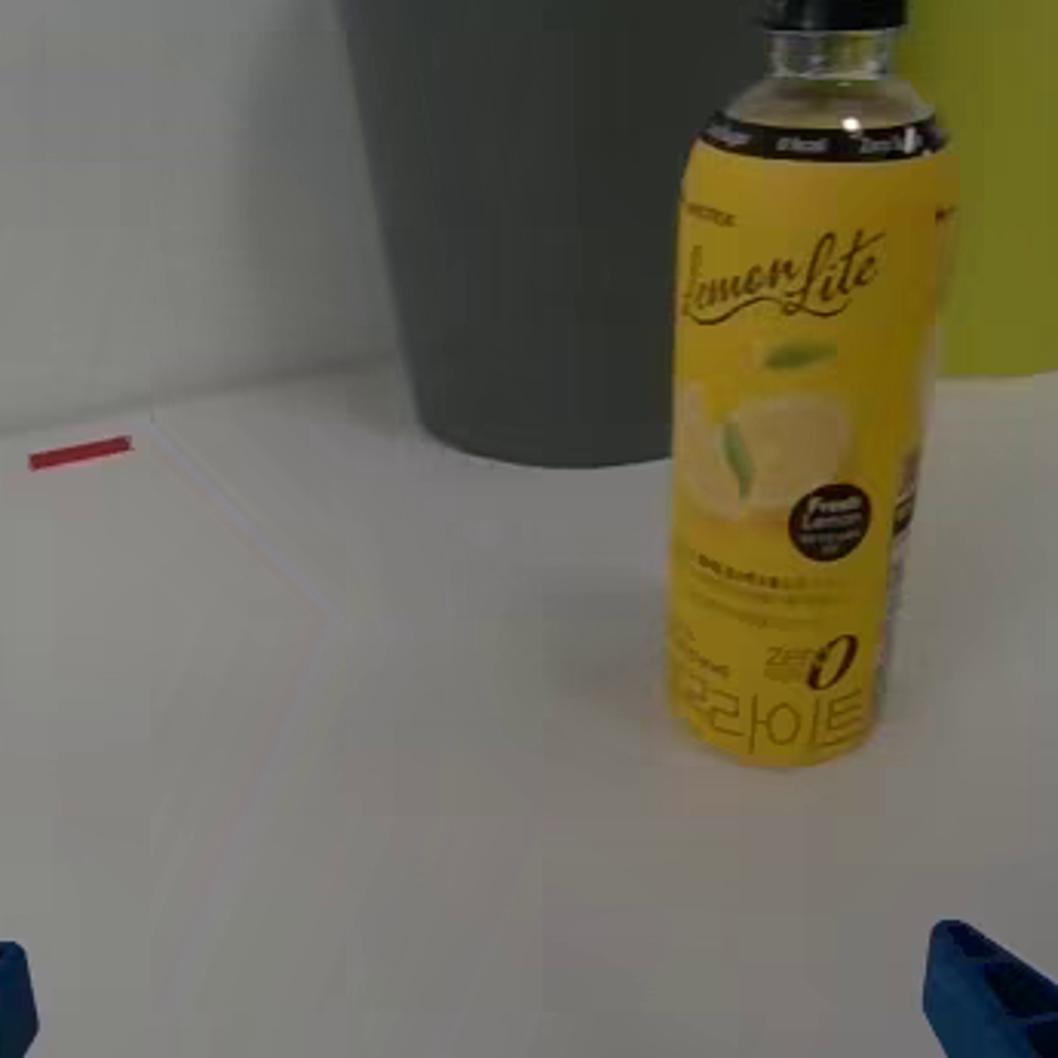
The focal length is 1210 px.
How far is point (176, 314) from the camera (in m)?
0.585
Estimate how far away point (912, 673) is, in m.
0.373
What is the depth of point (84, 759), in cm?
36.4
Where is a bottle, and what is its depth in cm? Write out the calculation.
Position in the image: (801, 467)
Edges: (675, 322), (931, 349)
Size in pixels = √((931 - 675)² + (349 - 322)²) = 257 px
Physical size ≈ 6.0 cm
Distance = focal length × physical size / size in pixels = 1210 × 6.0 / 257 = 28.2 cm
